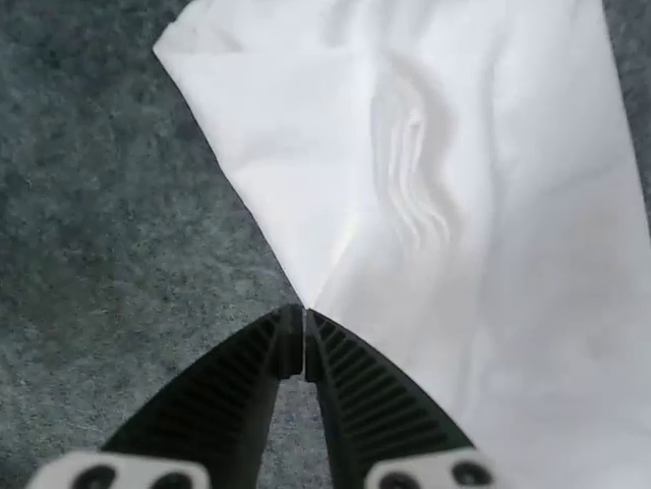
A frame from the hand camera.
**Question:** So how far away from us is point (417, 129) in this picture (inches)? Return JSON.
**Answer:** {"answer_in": 6.3}

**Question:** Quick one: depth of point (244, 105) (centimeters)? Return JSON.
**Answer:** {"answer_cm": 15.7}

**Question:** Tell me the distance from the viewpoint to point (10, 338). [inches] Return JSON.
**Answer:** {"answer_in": 7.8}

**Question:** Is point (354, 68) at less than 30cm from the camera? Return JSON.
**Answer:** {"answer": true}

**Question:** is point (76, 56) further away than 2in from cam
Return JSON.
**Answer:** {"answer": true}

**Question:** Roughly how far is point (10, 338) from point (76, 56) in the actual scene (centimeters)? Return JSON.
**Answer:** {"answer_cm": 12.6}

